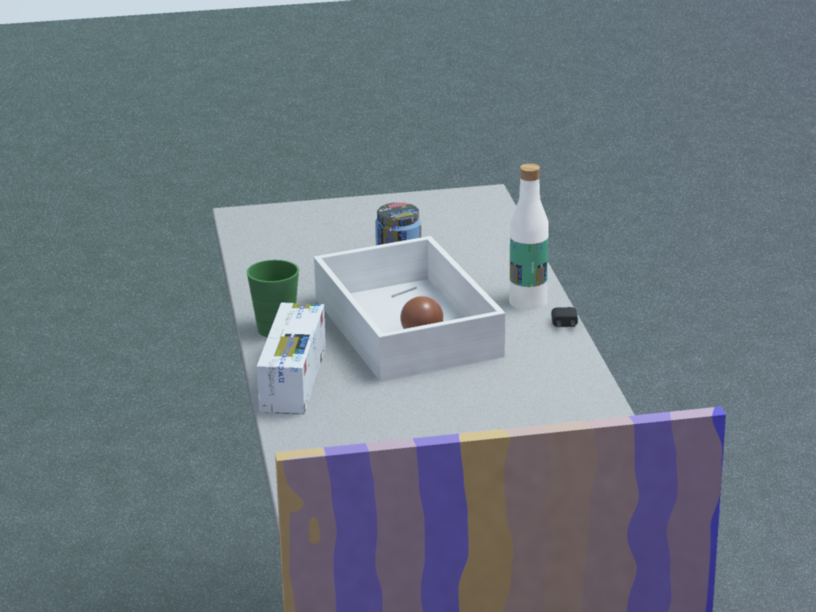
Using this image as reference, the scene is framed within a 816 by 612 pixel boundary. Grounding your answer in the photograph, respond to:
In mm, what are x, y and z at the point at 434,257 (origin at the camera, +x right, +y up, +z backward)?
(43, 78, -3070)

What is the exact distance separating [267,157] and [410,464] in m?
3.80

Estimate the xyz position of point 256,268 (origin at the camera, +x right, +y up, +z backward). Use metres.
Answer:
(-0.234, 0.057, -2.952)

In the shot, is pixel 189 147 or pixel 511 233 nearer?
pixel 511 233

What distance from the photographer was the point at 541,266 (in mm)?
2993

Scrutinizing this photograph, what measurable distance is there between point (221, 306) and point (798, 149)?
6.606 feet

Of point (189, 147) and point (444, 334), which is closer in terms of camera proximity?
point (444, 334)

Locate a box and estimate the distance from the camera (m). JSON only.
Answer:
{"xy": [291, 358], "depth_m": 2.722}

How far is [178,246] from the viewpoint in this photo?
17.750 ft

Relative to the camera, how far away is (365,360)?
9.412ft

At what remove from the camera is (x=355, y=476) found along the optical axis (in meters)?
2.28

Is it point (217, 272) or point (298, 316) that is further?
point (217, 272)

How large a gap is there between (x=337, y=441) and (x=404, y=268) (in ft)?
1.66

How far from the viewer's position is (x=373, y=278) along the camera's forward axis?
3.08m

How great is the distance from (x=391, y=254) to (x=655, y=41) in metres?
4.07

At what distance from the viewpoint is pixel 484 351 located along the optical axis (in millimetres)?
2861

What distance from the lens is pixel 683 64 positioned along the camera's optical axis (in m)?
6.71

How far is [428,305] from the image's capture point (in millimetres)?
2895

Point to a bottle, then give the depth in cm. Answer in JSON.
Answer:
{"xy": [528, 245], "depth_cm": 296.9}
